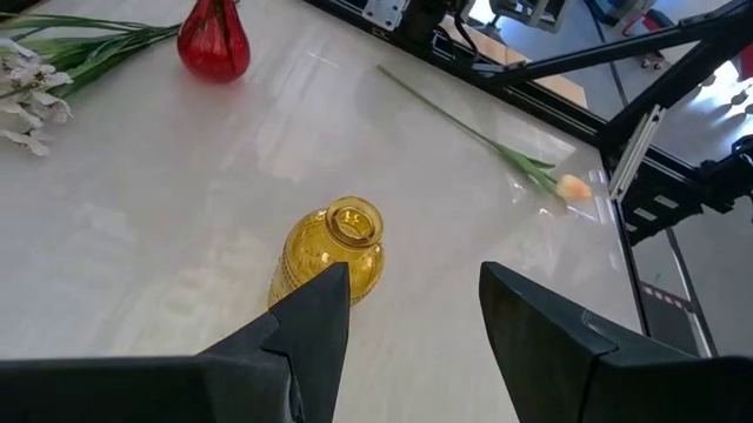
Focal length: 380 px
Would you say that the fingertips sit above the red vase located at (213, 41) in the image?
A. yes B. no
B.
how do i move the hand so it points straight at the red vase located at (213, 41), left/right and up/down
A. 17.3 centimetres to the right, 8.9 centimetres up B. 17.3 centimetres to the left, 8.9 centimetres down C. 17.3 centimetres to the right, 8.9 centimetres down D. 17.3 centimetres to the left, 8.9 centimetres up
D.
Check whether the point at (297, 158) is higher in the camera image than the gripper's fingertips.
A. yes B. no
A.
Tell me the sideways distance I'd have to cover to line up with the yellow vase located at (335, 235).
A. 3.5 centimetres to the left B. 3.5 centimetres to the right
A.
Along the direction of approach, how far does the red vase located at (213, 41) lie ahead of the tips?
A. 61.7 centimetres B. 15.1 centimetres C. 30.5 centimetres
C.
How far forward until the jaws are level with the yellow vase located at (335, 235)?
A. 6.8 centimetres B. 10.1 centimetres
B.
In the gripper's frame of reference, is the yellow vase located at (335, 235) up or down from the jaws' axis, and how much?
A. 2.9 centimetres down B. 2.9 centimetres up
A.
